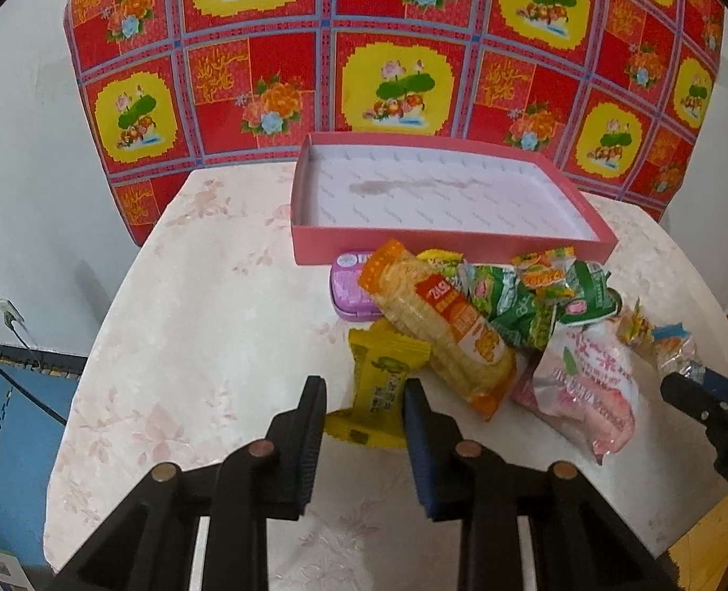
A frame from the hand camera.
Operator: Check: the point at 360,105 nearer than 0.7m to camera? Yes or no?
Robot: Yes.
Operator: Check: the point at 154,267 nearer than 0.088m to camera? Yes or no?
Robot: No.
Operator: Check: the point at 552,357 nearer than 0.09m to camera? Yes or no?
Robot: No.
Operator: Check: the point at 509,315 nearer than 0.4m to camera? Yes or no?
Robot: Yes.
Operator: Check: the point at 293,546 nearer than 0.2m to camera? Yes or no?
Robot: Yes.
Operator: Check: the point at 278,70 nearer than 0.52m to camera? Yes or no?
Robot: Yes.
